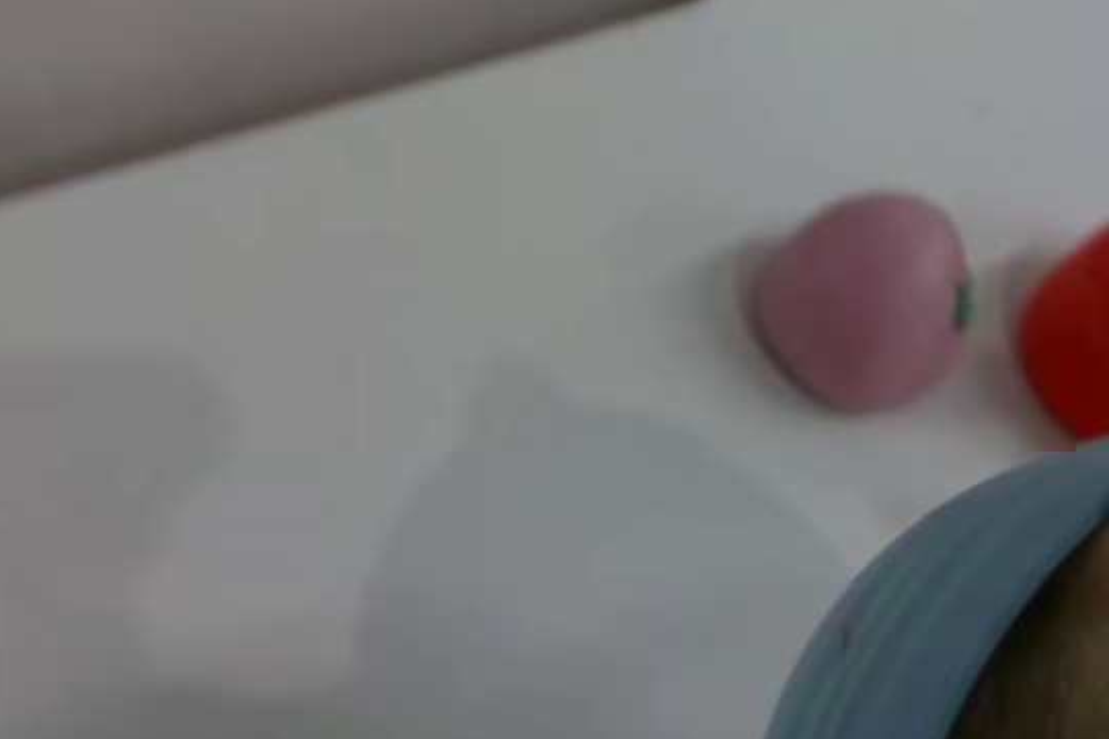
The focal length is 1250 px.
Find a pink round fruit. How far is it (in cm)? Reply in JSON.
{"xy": [865, 298], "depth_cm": 36.7}
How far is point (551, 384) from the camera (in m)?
0.370
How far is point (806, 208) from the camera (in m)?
0.433
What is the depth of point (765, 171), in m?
0.438
